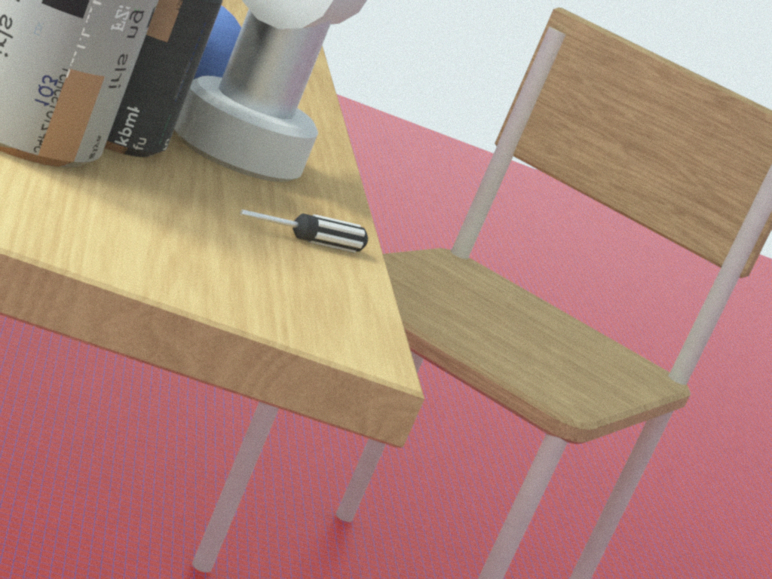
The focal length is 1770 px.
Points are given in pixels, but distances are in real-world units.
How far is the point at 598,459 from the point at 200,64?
96.93 inches

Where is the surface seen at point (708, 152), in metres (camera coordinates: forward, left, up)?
(2.419, -0.441, 0.187)

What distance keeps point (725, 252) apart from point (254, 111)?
148.2 cm

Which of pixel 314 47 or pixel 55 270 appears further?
pixel 314 47

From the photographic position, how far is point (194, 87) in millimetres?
1044

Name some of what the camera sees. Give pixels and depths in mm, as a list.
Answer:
- screwdriver (321, 231): 956 mm

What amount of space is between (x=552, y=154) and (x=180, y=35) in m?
1.619

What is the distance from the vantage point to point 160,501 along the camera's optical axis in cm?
255.0

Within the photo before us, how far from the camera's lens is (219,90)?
1.052 metres

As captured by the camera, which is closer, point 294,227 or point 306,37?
point 294,227

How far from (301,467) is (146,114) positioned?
1.934 m

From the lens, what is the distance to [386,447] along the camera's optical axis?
308.2 cm

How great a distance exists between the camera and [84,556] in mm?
2318

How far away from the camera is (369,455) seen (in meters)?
2.703

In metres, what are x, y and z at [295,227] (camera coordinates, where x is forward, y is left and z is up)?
(0.954, 0.049, 0.034)

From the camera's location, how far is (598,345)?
8.086ft

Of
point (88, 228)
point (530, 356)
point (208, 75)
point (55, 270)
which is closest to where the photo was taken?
point (55, 270)

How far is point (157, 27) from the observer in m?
0.948
